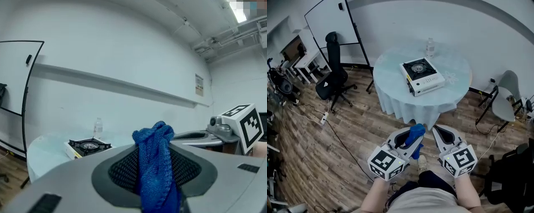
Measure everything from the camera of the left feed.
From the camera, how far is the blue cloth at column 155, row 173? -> Close to 8.4 cm.
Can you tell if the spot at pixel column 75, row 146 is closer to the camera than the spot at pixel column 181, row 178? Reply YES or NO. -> NO
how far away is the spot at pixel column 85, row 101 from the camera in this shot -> About 115.0 cm.
